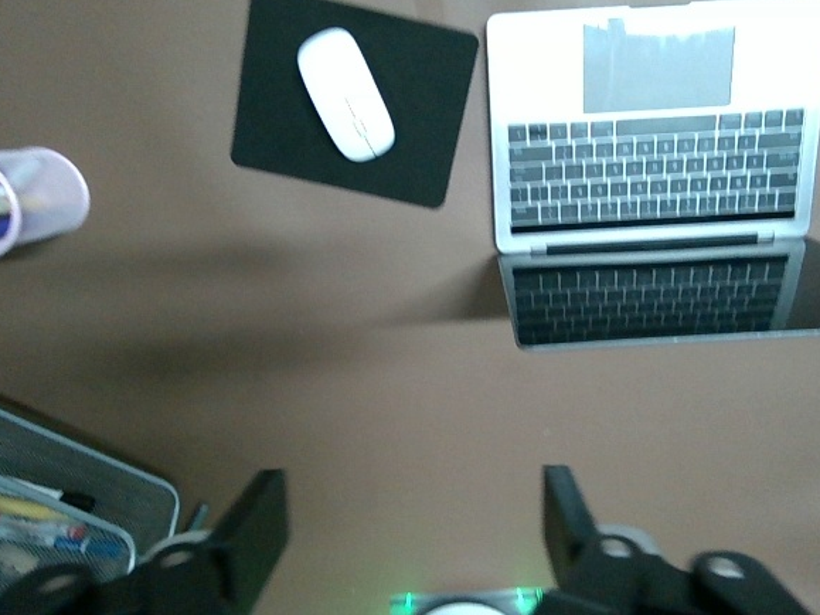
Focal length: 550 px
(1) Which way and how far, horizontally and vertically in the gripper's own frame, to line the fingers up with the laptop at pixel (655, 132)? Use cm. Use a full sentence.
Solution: The in-plane displacement from the gripper axis to the laptop at pixel (655, 132) amounts to 19.6 centimeters to the right and 16.8 centimeters up.
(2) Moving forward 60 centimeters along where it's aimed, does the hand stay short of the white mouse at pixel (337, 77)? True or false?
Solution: False
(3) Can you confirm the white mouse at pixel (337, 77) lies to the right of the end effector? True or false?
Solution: False
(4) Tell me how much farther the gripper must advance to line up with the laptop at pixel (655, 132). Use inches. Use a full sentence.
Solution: The approach depth from the fingertips to the laptop at pixel (655, 132) is about 13.8 inches.
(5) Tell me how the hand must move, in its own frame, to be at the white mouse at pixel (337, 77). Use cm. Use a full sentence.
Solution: The hand-frame displacement from the fingertips to the white mouse at pixel (337, 77) is 8.8 centimeters to the left, 21.1 centimeters up and 33.0 centimeters forward.
